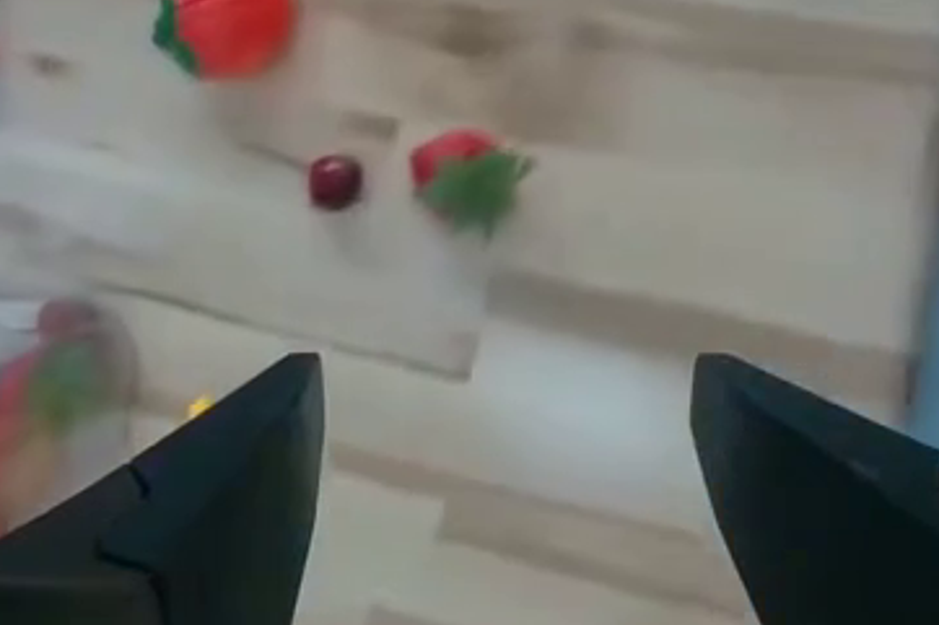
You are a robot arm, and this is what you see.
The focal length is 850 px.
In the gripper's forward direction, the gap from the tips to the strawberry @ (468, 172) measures 167 mm.
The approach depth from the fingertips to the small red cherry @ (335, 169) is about 192 mm.
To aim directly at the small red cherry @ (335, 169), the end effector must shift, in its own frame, down.
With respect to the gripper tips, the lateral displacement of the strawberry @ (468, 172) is 4 mm left.
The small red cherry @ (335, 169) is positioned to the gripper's left.
